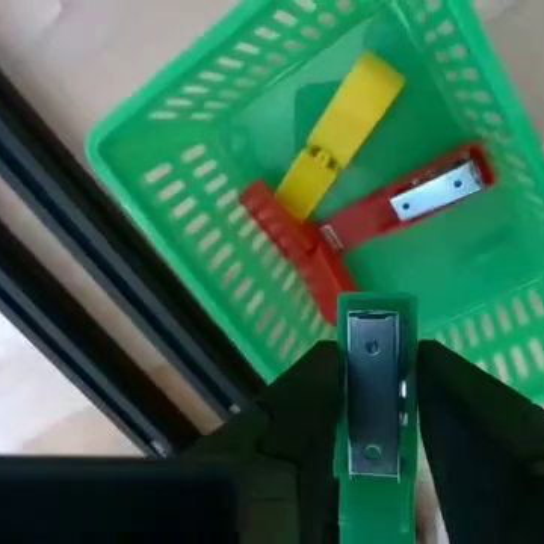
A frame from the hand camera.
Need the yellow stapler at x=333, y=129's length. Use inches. 2.5 inches
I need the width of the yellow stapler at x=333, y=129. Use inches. 0.7 inches
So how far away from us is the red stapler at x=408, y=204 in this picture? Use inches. 7.3 inches
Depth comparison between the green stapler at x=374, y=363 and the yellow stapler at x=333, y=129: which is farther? the yellow stapler
